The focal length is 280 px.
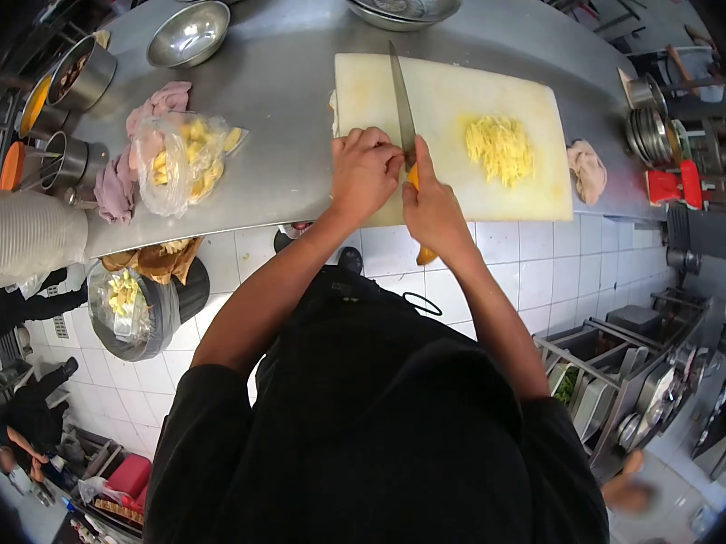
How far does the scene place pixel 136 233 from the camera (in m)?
0.377

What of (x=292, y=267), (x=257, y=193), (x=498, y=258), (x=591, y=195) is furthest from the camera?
(x=498, y=258)

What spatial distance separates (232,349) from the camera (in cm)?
25.2

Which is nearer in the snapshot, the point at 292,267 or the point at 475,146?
the point at 292,267

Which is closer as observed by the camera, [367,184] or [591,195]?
[367,184]

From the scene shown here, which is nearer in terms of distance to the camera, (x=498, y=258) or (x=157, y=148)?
(x=157, y=148)

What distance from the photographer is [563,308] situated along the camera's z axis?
60.26 inches

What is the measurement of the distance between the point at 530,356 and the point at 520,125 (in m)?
0.396

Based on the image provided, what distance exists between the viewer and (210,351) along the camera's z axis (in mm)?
251

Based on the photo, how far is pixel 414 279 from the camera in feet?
4.523

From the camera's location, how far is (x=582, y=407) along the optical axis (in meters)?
0.960

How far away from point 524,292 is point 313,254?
153.8 cm

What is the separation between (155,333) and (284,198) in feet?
2.290

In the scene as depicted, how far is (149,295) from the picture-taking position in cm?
67.8

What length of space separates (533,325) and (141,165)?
195.2 cm

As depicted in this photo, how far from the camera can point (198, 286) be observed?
111.9 cm

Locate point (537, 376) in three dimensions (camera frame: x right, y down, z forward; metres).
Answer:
(0.221, 0.131, 0.284)

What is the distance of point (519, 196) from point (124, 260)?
94.7cm

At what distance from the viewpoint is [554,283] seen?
1486 millimetres

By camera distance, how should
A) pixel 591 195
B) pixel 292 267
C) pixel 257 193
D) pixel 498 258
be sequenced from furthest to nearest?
1. pixel 498 258
2. pixel 591 195
3. pixel 257 193
4. pixel 292 267

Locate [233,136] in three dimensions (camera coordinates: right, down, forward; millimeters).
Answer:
(-207, -217, 371)

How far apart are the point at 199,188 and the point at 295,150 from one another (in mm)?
164

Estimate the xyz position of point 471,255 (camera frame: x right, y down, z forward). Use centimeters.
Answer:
(12.7, -2.0, 31.0)
